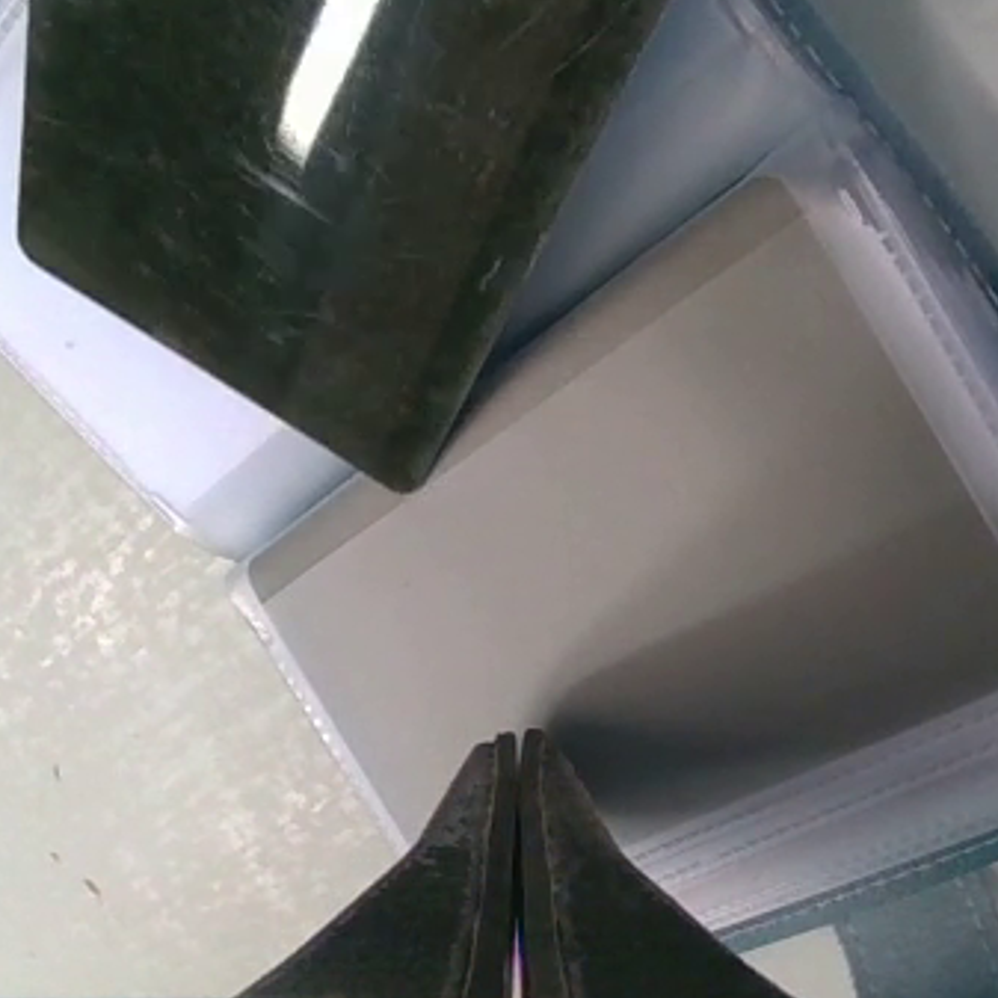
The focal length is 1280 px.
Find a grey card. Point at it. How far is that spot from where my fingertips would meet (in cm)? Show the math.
Where the fingertips would meet: at (515, 767), depth: about 14.9 cm
Grey card: at (688, 575), depth: about 13.3 cm
Forward = object depth - fingertip depth = 13.3 - 14.9 = -1.6 cm
Right of the fingertips: about 1.8 cm
Down from the fingertips: about -2.2 cm
Straight-line distance = sqrt(forward^2 + right^2 + down^2) = sqrt((-1.6)^2 + 1.8^2 + (-2.2)^2) = 3.3 cm
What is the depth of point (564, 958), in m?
0.084
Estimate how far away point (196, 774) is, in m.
0.211
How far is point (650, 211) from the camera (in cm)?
12.8
